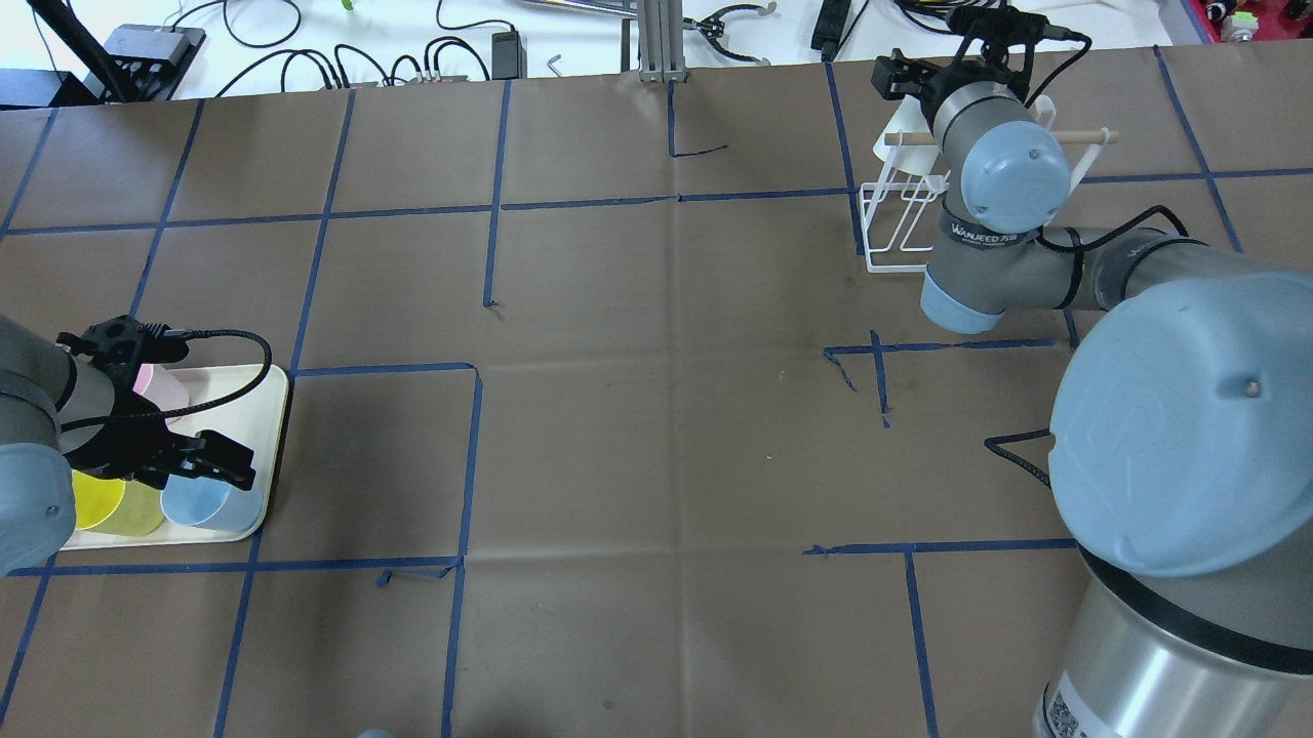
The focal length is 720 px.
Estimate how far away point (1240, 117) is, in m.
0.992
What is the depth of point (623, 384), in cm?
87.3
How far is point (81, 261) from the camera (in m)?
0.997
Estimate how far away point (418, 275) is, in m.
0.956
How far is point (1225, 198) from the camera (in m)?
0.940
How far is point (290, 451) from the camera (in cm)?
86.3
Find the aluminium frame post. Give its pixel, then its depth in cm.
(660, 22), 97.2 cm
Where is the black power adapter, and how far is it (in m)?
(509, 56), 1.200 m
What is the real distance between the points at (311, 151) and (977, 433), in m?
0.989
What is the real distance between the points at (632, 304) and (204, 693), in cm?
63.3
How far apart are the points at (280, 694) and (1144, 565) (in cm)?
79.5
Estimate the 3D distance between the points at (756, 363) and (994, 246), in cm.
33.0
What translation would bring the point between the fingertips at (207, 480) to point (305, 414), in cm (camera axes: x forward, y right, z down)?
15.8, 1.9, -5.6
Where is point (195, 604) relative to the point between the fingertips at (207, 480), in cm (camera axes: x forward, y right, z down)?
7.5, -6.1, 14.9
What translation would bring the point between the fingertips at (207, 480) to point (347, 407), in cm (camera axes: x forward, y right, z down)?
16.1, 7.0, -6.4
